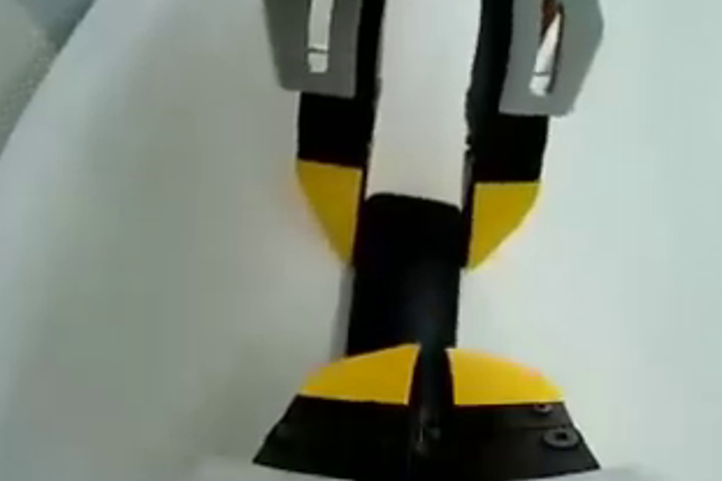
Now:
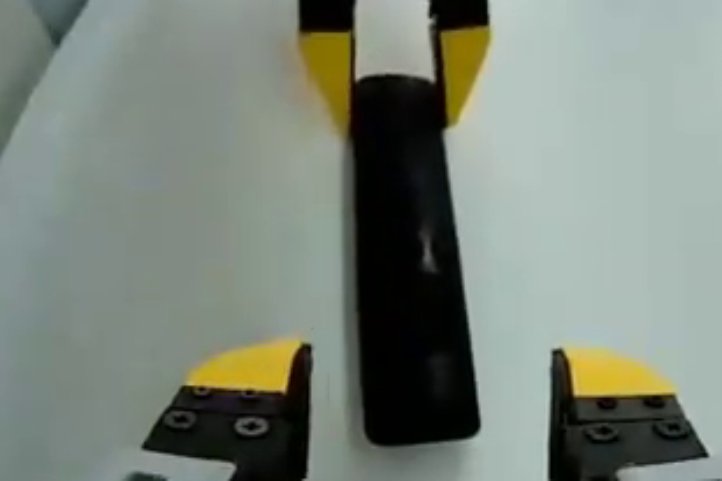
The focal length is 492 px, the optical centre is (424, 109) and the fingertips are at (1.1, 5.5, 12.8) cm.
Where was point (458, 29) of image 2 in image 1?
[498, 182]
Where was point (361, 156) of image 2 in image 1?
[359, 287]
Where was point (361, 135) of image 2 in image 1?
[363, 267]
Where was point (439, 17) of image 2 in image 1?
[478, 158]
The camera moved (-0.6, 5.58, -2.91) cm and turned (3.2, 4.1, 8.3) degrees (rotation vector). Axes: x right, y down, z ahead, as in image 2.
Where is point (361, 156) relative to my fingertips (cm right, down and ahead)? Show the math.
Match in image 1: (359, 287)
Lens distortion: small
With the camera's turn undone = (359, 287) rotated by (-3.2, -4.1, -8.3) degrees = (350, 331)
Parallax in y = 331 − 156 = 175 px
Pixels from centre = 331 − 109 = 222 px
Depth = (focal length × move down − pixels from centre × move ahead) / parallax = (492 × 5.58 − 222 × (-2.91)) / 175 = (2745.36 − (-646.02)) / 175 = 3391.38 / 175 = 19.4 cm
Right of the camera = (x − centre x) × depth / focal length = (361 − 424) × 19.4 / 492 = -2.5 cm
Down from the camera = (y − centre y) × depth / focal length = (156 − 109) × 19.4 / 492 = 1.9 cm
Offset = (right, down, depth) − fingertips = (-2.5, 1.9, 19.4) − (1.1, 5.5, 12.8) = (-3.6, -3.6, 6.6) cm
Is that point where the fingertips would close? no
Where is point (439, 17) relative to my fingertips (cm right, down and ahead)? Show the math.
Match in image 1: (478, 158)
Lens distortion: small
With the camera's turn undone = (478, 158) rotated by (-3.2, -4.1, -8.3) degrees = (451, 180)
Parallax in y = 180 − 17 = 163 px
Pixels from centre = 180 − 109 = 71 px
Depth = (focal length × move down − pixels from centre × move ahead) / parallax = (492 × 5.58 − 71 × (-2.91)) / 163 = (2745.36 − (-206.61)) / 163 = 2951.97 / 163 = 18.1 cm
Right of the camera = (x − centre x) × depth / focal length = (439 − 424) × 18.1 / 492 = 0.6 cm
Down from the camera = (y − centre y) × depth / focal length = (17 − 109) × 18.1 / 492 = -3.4 cm
Offset = (right, down, depth) − fingertips = (0.6, -3.4, 18.1) − (1.1, 5.5, 12.8) = (-0.5, -8.9, 5.3) cm
Is that point where the fingertips would close? no
